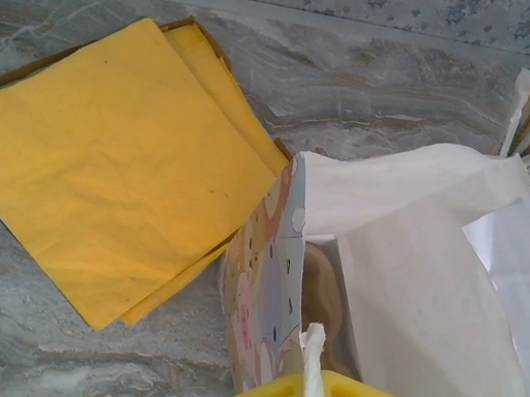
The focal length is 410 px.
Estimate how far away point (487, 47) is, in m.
0.582
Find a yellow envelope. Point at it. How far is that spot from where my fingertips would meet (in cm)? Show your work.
Where the fingertips would meet: at (309, 394), depth ≈ 9.3 cm
Yellow envelope: at (105, 157), depth ≈ 33.3 cm
Forward = object depth − fingertip depth = 33.3 − 9.3 = 24.0 cm
Right of the fingertips ≈ -16.6 cm
Down from the fingertips ≈ -10.4 cm
Straight-line distance = √(forward² + right² + down²) = √(24.0² + (-16.6)² + (-10.4)²) = 31.0 cm
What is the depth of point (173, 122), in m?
0.357
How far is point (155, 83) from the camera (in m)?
0.356
